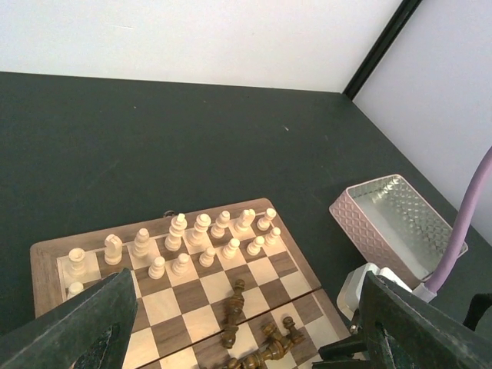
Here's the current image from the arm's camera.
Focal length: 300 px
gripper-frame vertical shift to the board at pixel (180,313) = down: 6.6 inches
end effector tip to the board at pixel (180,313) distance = 9.0 inches
